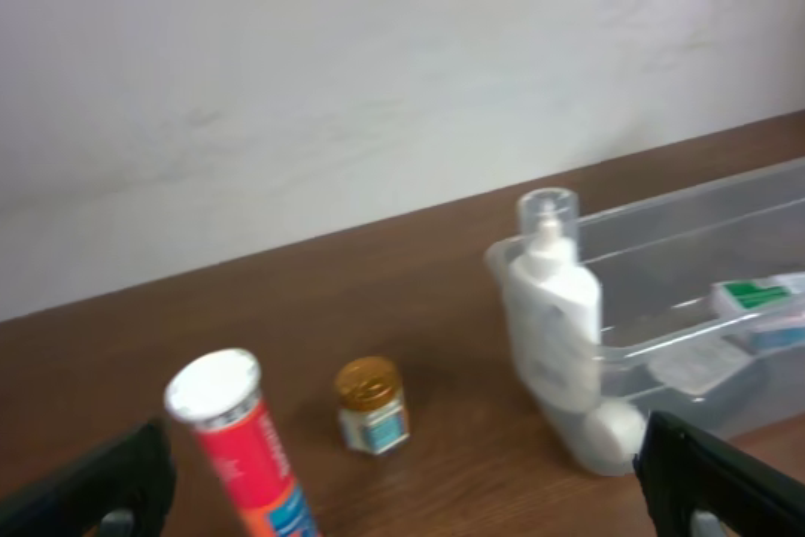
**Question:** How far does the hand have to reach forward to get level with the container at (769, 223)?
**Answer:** Roughly 283 mm.

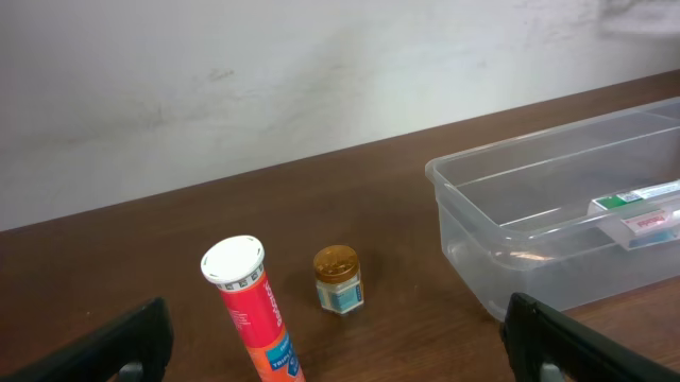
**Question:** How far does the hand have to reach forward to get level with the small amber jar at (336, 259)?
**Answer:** Roughly 168 mm.

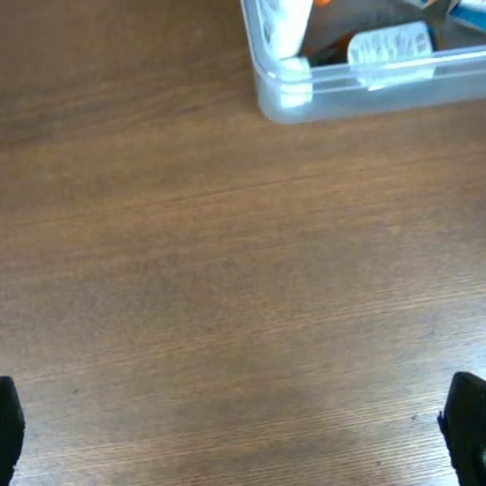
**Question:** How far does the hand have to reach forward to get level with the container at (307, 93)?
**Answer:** Roughly 220 mm.

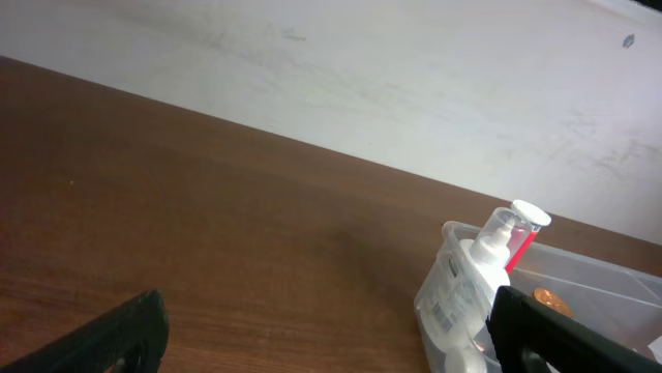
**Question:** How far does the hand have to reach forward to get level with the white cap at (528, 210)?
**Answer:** Roughly 186 mm.

